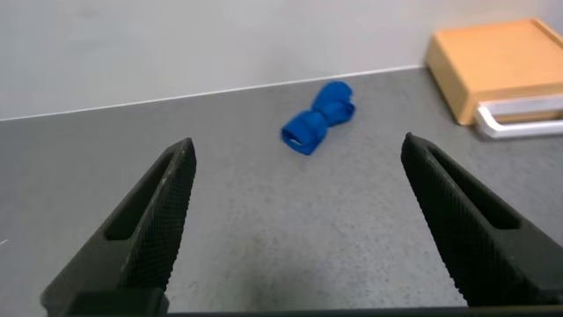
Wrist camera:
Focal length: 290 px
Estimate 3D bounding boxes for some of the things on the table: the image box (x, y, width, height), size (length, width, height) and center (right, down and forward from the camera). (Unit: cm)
1. blue cloth: [282, 82, 73, 73], [16.1, 6.6, 5.7], [8.0, -7.8, 55.7] cm

